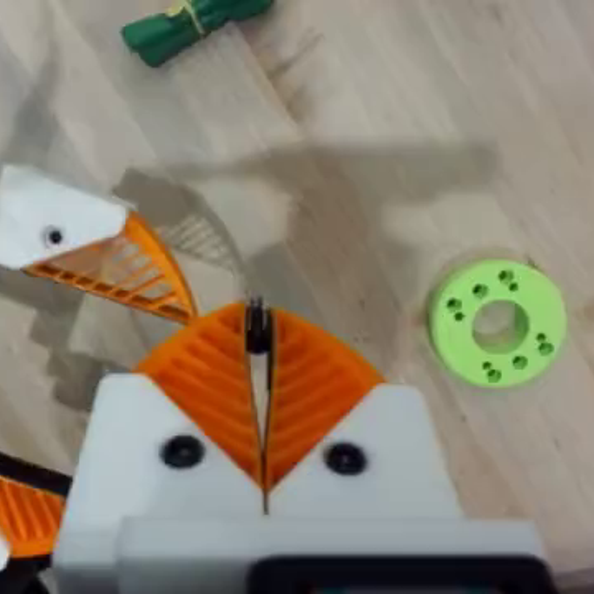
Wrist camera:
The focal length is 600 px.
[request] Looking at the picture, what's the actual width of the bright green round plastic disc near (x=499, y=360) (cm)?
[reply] 8.9
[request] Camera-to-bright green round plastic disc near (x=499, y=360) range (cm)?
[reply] 40.9
